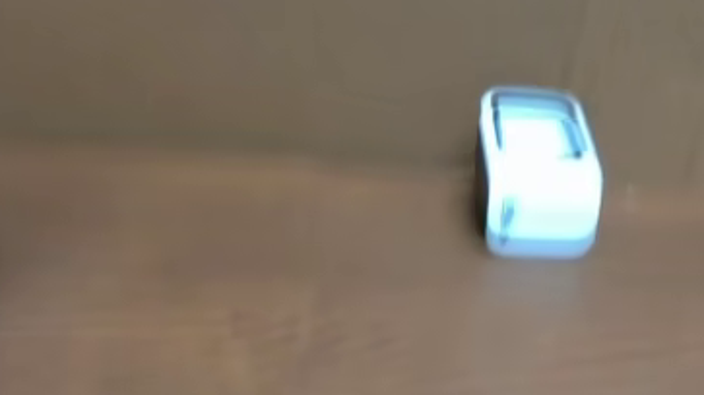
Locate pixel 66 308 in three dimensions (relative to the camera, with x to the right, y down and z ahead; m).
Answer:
(-0.176, 0.070, 0.407)

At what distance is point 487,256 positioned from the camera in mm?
474

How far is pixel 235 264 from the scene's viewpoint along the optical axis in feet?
1.497

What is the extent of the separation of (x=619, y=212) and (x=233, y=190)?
1.124 ft

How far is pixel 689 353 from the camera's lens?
1.225ft

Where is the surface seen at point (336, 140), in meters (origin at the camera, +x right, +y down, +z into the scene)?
(-0.014, -0.057, 0.640)

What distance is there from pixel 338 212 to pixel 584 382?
0.250 meters

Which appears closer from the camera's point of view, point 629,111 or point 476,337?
point 476,337

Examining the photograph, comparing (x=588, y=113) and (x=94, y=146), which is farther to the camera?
(x=94, y=146)

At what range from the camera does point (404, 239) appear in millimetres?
493

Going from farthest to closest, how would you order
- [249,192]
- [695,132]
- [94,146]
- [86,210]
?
[94,146] > [695,132] > [249,192] > [86,210]

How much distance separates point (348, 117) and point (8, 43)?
329mm

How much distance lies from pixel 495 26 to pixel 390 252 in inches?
9.59

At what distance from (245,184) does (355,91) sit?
14.1 cm

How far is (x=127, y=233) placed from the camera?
0.492 metres

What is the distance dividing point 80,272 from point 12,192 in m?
0.152

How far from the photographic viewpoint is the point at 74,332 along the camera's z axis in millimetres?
387

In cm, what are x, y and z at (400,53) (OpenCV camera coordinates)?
(4.7, -13.5, 59.4)

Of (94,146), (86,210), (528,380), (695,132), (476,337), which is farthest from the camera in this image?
(94,146)

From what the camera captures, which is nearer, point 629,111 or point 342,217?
point 342,217

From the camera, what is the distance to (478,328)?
395 millimetres

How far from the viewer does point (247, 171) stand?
0.596m

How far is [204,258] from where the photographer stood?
46.4 cm
